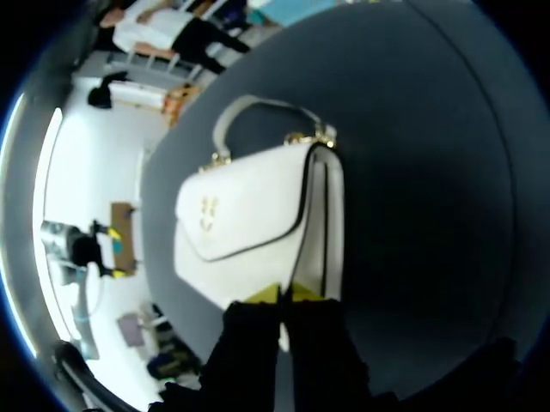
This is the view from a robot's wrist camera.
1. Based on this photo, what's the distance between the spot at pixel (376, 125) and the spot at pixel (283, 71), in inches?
5.6 in.
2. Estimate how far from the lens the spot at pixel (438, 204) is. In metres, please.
0.089 m.
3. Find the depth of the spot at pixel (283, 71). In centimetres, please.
17.6 cm.
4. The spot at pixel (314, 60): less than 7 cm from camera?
No.
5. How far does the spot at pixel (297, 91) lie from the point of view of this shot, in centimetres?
16.3 cm.
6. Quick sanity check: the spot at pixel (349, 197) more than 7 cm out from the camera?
Yes.
